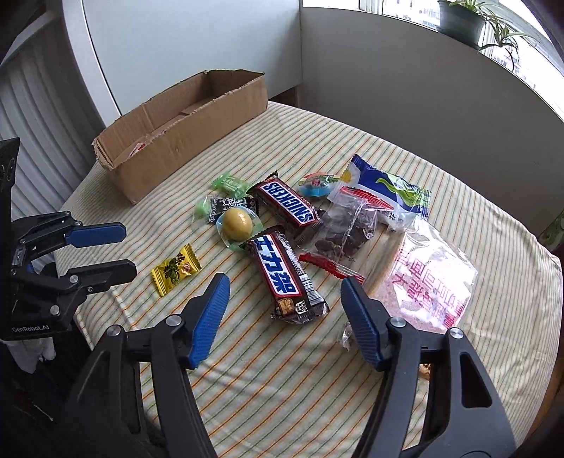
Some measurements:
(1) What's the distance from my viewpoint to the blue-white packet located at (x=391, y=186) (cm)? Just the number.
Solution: 19.2
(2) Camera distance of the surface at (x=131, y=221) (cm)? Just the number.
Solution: 20.8
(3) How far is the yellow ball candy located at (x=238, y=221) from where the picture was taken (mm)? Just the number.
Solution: 180
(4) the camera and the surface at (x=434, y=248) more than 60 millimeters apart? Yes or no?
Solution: Yes
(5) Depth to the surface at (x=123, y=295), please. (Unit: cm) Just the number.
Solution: 15.8
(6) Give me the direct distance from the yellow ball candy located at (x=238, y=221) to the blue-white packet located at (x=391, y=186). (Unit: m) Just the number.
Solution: 0.147
